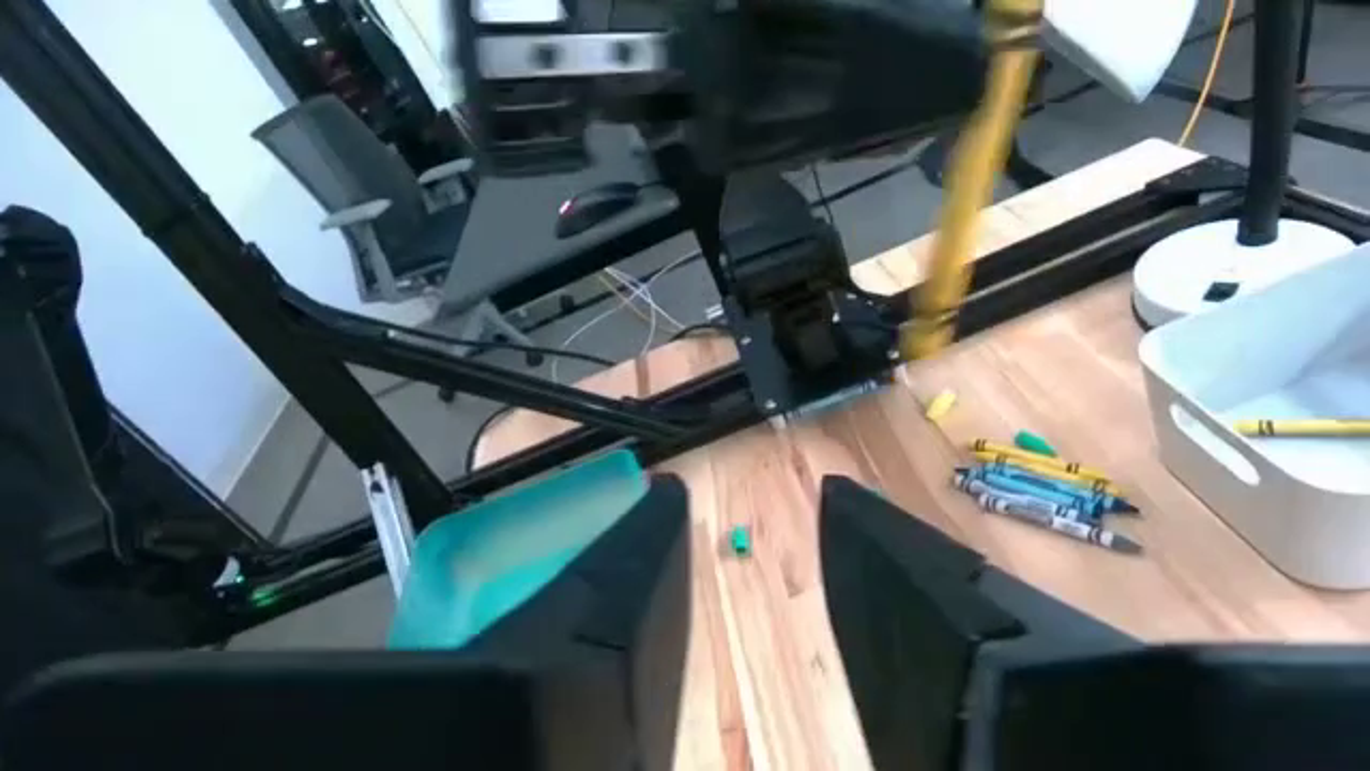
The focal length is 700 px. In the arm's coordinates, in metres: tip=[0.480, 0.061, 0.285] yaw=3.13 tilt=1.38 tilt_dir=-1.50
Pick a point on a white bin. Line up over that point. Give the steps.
White bin: at (1264, 356)
Going straight down, the gripper lands: below the image
Gap right in the image: about 0.248 m
Gap up in the image: about 0.267 m
Image right, in the arm's axes = (cos(yaw), sin(yaw)) = (cos(3.13), sin(3.13)) = (-1.000, 0.012)
Image up, in the arm's axes = (-sin(yaw), cos(yaw)) = (-0.012, -1.000)
Move = gap right * image right + gap up * image up = 0.248 * (-1.000, 0.012) + 0.267 * (-0.012, -1.000) = (-0.251, -0.264) m
Goal = tip + move = (0.480, 0.061) + (-0.251, -0.264) = (0.229, -0.203) m
Distance to move = sqrt((-0.251)^2 + (-0.264)^2) = 0.364 m
Lined up to begin with (within 0.02 m)? 0.364 >= 0.02, so no
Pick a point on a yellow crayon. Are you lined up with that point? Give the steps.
Yellow crayon: at (1300, 425)
Going straight down, the gripper lands: below the image
Gap right in the image: about 0.245 m
Gap up in the image: about 0.232 m
Image right, in the arm's axes = (cos(yaw), sin(yaw)) = (cos(3.13), sin(3.13)) = (-1.000, 0.012)
Image up, in the arm's axes = (-sin(yaw), cos(yaw)) = (-0.012, -1.000)
Move = gap right * image right + gap up * image up = 0.245 * (-1.000, 0.012) + 0.232 * (-0.012, -1.000) = (-0.248, -0.229) m
Goal = tip + move = (0.480, 0.061) + (-0.248, -0.229) = (0.232, -0.168) m
Distance to move = sqrt((-0.248)^2 + (-0.229)^2) = 0.338 m
Lined up (within 0.02 m)? 0.338 >= 0.02, so no
